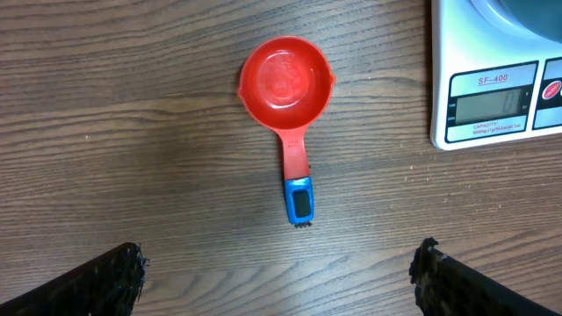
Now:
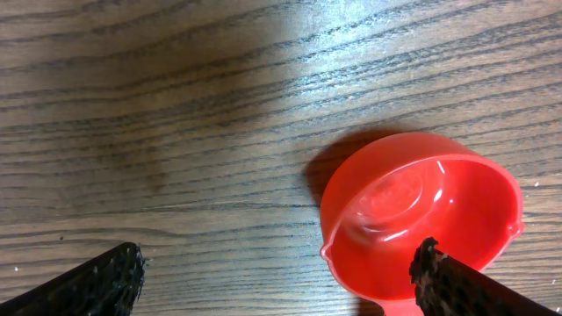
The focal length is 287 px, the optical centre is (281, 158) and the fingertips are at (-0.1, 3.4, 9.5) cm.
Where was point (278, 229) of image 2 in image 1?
[227, 108]
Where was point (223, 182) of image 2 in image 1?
[194, 80]
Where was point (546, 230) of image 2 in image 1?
[384, 107]
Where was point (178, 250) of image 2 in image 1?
[173, 123]
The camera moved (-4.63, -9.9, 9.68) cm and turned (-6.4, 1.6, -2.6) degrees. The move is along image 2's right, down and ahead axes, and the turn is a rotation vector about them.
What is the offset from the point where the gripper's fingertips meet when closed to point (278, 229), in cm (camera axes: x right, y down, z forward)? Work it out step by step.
Same point in image 1: (227, 108)
Lens distortion: small
Corrected for the turn = (227, 108) rotated by (6.4, -1.6, 2.6) degrees = (220, 71)
Parallax in y = 71 - 229 = -158 px
Pixels from centre = 71 - 158 = -87 px
Depth = (focal length * move down - pixels from centre * move ahead) / parallax = (287 * (-9.9) - (-87) * 9.68) / (-158) = (-2841.3 - (-842.16)) / (-158) = -1999.14 / (-158) = 12.7 cm
Right of the camera = (x - centre x) * depth / focal length = (278 - 281) * 12.7 / 287 = -0.1 cm
Down from the camera = (y - centre y) * depth / focal length = (229 - 158) * 12.7 / 287 = 3.1 cm
Offset = (right, down, depth) - fingertips = (-0.1, 3.1, 12.7) - (-0.1, 3.4, 9.5) = (0.0, -0.3, 3.2) cm
Would closing now pinch that exact spot? no
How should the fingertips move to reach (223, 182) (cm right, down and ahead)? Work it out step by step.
Same point in image 1: (194, 80)
Lens distortion: small
Corrected for the turn = (194, 80) rotated by (6.4, -1.6, 2.6) degrees = (186, 39)
Parallax in y = 39 - 182 = -143 px
Pixels from centre = 39 - 158 = -119 px
Depth = (focal length * move down - pixels from centre * move ahead) / parallax = (287 * (-9.9) - (-119) * 9.68) / (-143) = (-2841.3 - (-1151.92)) / (-143) = -1689.38 / (-143) = 11.8 cm
Right of the camera = (x - centre x) * depth / focal length = (223 - 281) * 11.8 / 287 = -2.4 cm
Down from the camera = (y - centre y) * depth / focal length = (182 - 158) * 11.8 / 287 = 1.0 cm
Offset = (right, down, depth) - fingertips = (-2.4, 1.0, 11.8) - (-0.1, 3.4, 9.5) = (-2.3, -2.4, 2.3) cm
Would closing now pinch that exact spot? no
